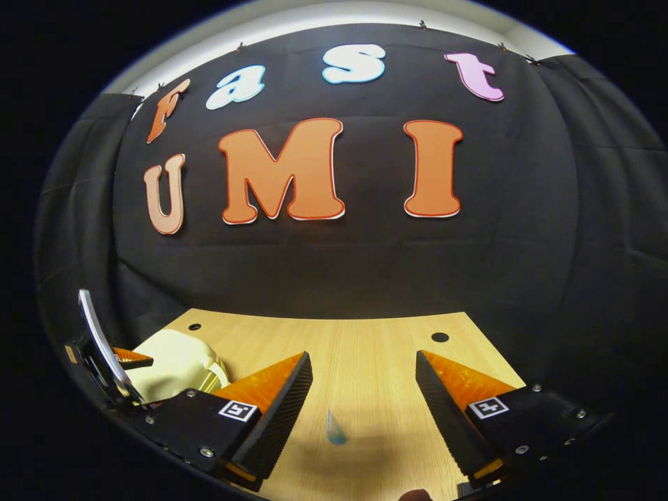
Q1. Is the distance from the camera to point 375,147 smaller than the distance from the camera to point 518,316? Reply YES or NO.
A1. YES

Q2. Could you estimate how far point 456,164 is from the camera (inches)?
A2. It's 18.7 inches away.

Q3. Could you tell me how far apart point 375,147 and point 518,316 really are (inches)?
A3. The distance is about 31.9 inches.

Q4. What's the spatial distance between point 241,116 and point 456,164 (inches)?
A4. approx 23.9 inches

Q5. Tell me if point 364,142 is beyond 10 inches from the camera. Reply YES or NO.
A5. YES

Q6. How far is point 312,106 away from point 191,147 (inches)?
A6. 16.0 inches or so.

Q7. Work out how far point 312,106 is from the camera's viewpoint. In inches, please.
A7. Roughly 18.2 inches.

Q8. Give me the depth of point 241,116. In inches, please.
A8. Roughly 19.2 inches.

